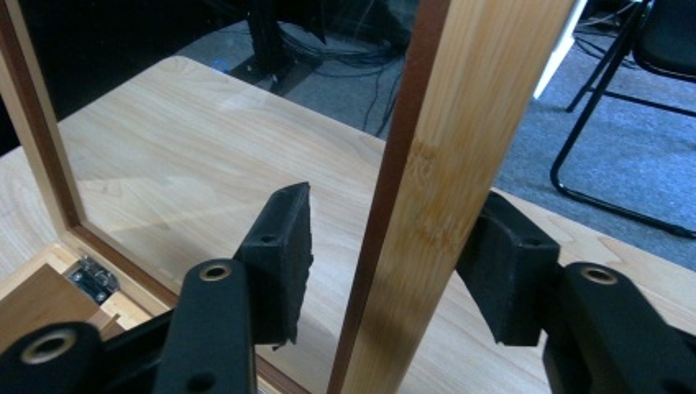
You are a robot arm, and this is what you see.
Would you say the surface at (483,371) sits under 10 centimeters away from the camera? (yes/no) No
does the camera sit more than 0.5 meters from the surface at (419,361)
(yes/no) No
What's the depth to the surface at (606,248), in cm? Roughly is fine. Around 28 centimeters
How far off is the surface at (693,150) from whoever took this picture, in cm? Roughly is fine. Around 111 centimeters
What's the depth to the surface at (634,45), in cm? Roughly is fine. Around 77 centimeters
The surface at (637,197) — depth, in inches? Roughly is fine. Around 40 inches
